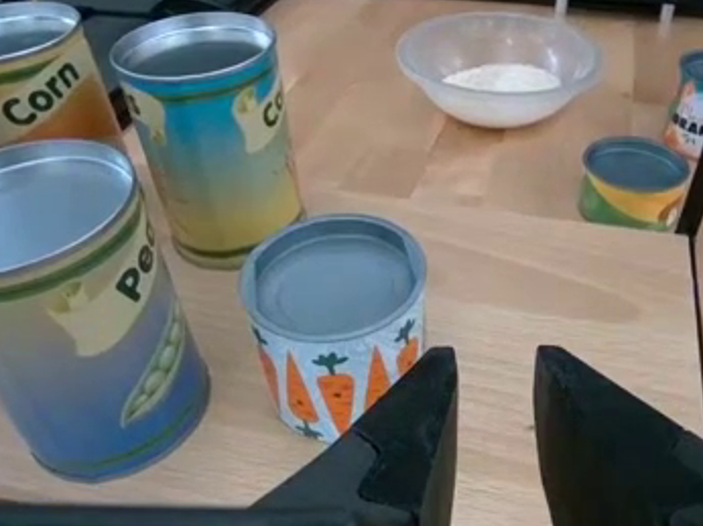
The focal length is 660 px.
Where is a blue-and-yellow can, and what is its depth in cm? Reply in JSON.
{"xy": [196, 63], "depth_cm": 27.5}
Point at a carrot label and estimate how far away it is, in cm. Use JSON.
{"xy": [340, 372], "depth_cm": 20.9}
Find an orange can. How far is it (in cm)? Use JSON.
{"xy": [7, 59], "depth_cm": 26.6}
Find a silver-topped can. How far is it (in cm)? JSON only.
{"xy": [21, 248], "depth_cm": 18.1}
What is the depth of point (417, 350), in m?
0.230
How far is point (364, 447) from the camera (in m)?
0.069
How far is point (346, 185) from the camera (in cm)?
44.5
